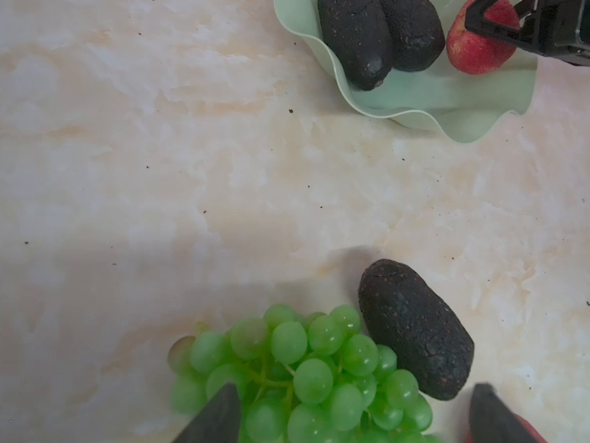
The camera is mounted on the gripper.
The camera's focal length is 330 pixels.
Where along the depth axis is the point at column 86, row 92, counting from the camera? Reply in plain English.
Approximately 24.5 cm.

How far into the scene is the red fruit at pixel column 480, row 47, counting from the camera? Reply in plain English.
About 24.9 cm from the camera.

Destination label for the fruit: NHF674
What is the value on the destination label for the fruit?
The destination label's value is NHF674.

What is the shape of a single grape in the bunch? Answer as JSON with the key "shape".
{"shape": "round"}

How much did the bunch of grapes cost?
The photo doesn't show what the grapes cost, so I can't tell.

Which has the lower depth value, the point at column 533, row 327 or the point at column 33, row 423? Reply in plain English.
Closer: the point at column 33, row 423

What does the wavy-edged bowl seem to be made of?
It seems to be made of plastic.

